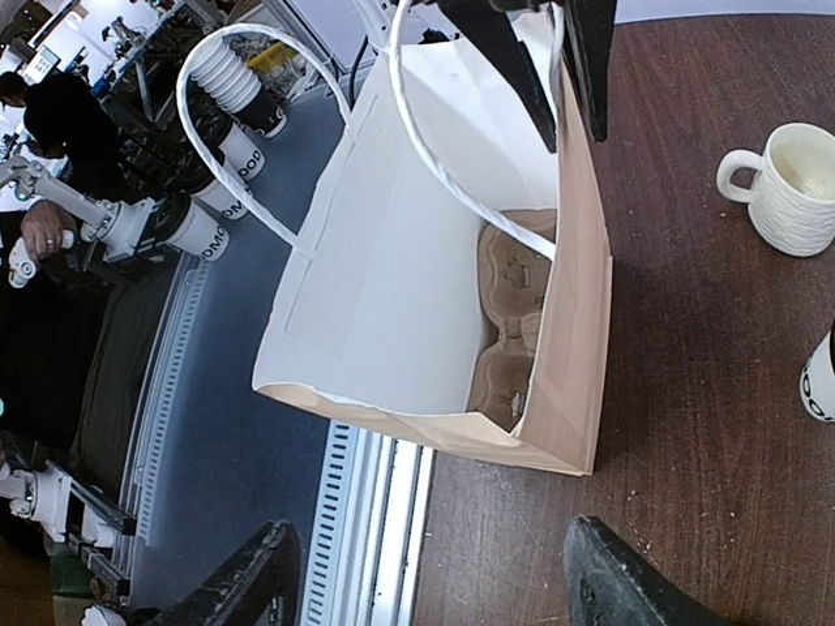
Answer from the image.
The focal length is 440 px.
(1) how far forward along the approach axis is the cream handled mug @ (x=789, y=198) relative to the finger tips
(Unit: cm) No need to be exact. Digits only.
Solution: 23
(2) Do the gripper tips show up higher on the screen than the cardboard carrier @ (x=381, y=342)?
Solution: no
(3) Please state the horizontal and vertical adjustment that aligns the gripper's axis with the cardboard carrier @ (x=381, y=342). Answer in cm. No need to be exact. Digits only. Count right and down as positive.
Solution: (-3, 4)
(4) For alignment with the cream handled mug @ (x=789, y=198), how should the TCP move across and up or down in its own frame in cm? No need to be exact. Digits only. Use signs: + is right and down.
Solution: (30, -6)
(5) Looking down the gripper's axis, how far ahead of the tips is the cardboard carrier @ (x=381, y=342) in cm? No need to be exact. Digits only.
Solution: 18
